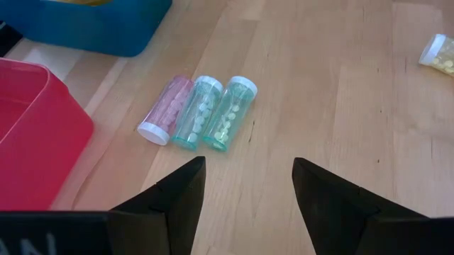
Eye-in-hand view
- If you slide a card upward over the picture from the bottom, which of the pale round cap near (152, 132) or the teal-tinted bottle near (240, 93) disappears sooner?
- The pale round cap.
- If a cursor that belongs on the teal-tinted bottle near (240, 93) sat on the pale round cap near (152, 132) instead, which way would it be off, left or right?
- Left.
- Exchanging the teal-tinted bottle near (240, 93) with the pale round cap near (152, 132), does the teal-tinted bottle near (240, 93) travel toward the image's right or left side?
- Left.
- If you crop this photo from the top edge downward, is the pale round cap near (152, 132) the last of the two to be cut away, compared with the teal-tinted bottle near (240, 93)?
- Yes.
